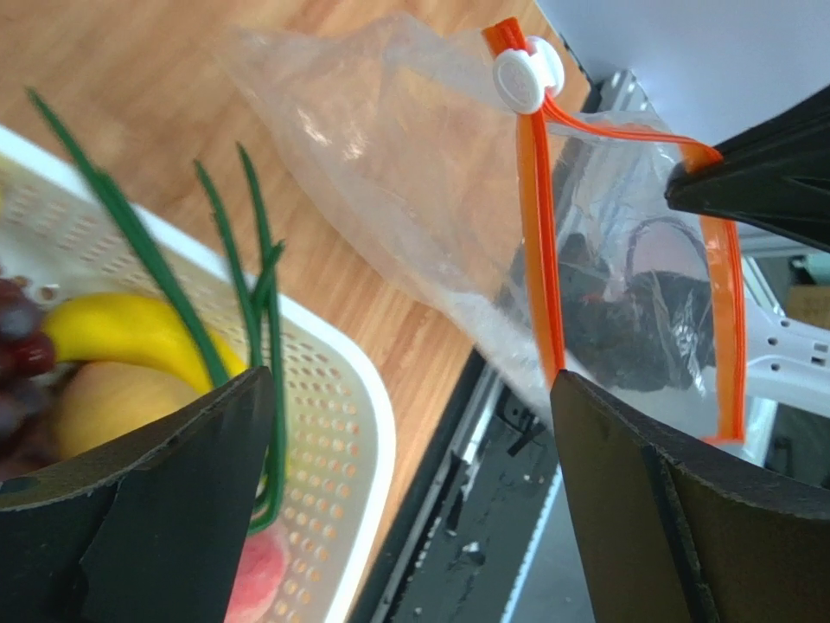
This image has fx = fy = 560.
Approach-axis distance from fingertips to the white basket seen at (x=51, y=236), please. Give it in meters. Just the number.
0.112
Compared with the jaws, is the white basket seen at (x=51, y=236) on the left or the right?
left
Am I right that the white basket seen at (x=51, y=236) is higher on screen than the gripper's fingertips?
yes
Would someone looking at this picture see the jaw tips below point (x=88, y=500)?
no
